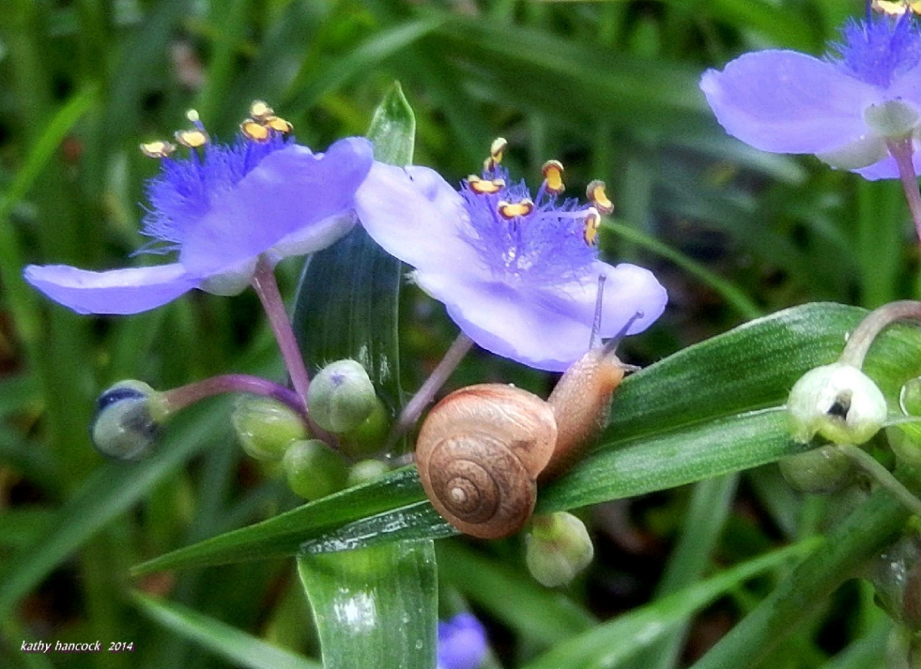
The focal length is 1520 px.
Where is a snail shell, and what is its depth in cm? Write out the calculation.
Location: (485, 457)
Endpoints: (465, 532), (504, 385)
Size in the image = sqrt((504 - 465)^2 + (532 - 385)^2) = 152 px
Actual size ≈ 1.4 cm
Depth = focal length * actual size / size in the image = 1520 * 1.4 / 152 = 14.0 cm
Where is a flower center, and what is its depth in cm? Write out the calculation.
Location: (532, 222)
Endpoints: (460, 192), (597, 251)
Size in the image = sqrt((597 - 460)^2 + (251 - 192)^2) = 149 px
Actual size ≈ 1.6 cm
Depth = focal length * actual size / size in the image = 1520 * 1.6 / 149 = 16.3 cm
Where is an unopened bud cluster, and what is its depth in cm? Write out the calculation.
Location: (327, 411)
Endpoints: (246, 452), (382, 407)
Size in the image = sqrt((382 - 246)^2 + (452 - 407)^2) = 143 px
Actual size ≈ 1.5 cm
Depth = focal length * actual size / size in the image = 1520 * 1.5 / 143 = 15.9 cm
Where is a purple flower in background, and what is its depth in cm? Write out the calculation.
Location: (224, 216)
Endpoints: (52, 299), (367, 144)
Size in the image = sqrt((367 - 52)^2 + (299 - 144)^2) = 351 px
Actual size ≈ 3.5 cm
Depth = focal length * actual size / size in the image = 1520 * 3.5 / 351 = 15.2 cm
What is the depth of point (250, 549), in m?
0.15
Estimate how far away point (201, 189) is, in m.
0.16
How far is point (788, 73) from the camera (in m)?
0.14
